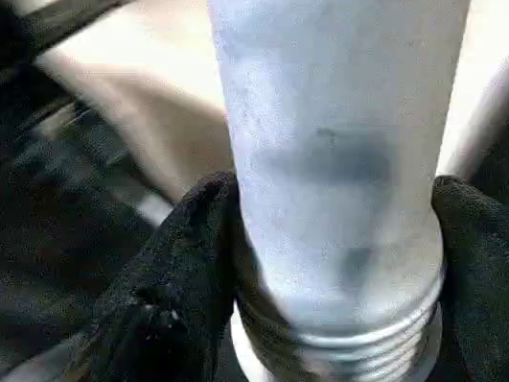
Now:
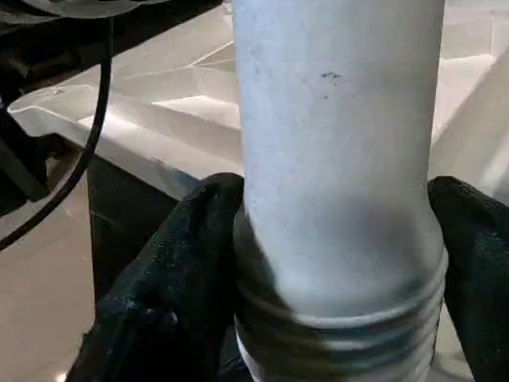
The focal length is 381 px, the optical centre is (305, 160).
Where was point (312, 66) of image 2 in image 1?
moved
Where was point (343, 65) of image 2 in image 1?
moved
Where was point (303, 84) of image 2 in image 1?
moved
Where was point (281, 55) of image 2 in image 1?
moved
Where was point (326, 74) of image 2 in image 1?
moved
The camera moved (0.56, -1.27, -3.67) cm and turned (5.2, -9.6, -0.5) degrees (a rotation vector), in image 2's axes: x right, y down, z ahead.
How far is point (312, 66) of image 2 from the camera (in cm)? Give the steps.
Same point in image 1: it moved, so can't triangulate
Depth: about 6.6 cm
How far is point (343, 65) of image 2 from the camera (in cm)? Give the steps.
Same point in image 1: it moved, so can't triangulate
Depth: about 6.6 cm
